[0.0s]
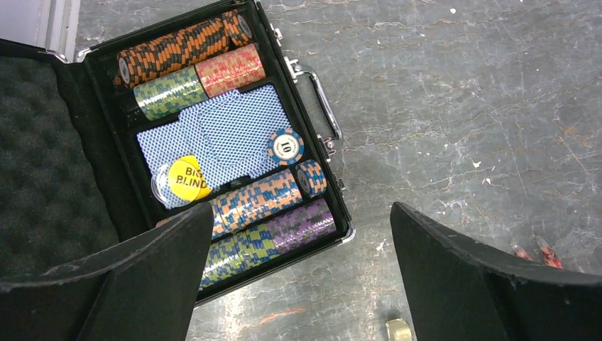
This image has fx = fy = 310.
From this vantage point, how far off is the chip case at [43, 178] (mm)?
Around 270 mm.
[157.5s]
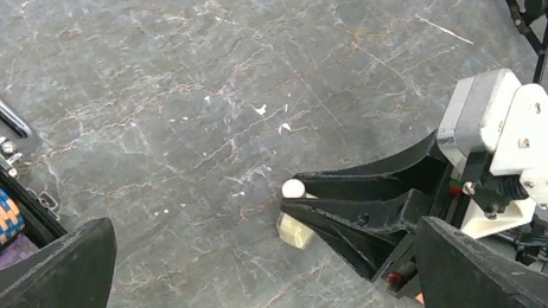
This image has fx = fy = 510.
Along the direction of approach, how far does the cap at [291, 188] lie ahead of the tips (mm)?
Around 131 mm.
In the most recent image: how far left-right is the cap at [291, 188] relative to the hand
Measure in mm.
Right: 15 mm.
